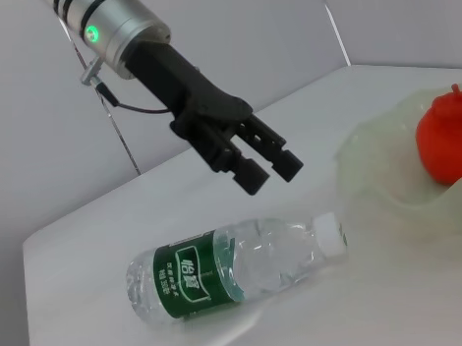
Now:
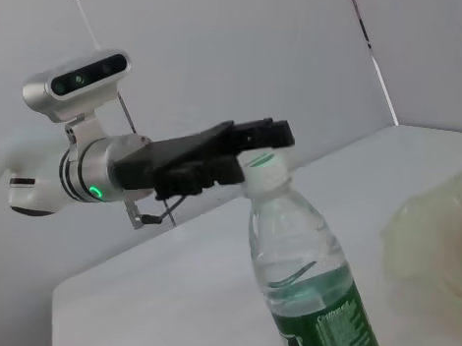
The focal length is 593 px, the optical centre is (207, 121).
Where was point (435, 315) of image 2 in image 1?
[385, 226]
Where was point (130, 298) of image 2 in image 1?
[99, 241]
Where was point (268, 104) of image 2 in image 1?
[225, 51]
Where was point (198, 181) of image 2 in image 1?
moved
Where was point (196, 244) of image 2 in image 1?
[161, 188]
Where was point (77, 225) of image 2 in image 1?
[42, 178]
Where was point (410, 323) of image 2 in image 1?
[362, 235]
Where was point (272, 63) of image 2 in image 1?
[227, 10]
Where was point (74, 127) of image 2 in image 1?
moved
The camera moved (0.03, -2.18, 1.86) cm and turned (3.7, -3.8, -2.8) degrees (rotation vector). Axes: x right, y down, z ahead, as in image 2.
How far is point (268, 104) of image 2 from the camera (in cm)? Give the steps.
In image 1: (225, 51)
Lens distortion: small
With the camera's turn undone = (225, 51) rotated by (-3.7, 3.8, 2.8) degrees = (267, 91)
Disparity in y = 91 - 104 = -13 px
Pixels from centre = 91 - 121 = -30 px
Depth = (focal length · move down - pixels from centre · move ahead) / disparity = (593 · (-2.18) - (-30) · 1.86) / (-13) = (-1292.74 - (-55.8)) / (-13) = -1236.94 / (-13) = 95.1 cm
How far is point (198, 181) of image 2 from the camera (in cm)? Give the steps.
In image 1: it moved, so can't triangulate
Depth ≈ 39.7 cm
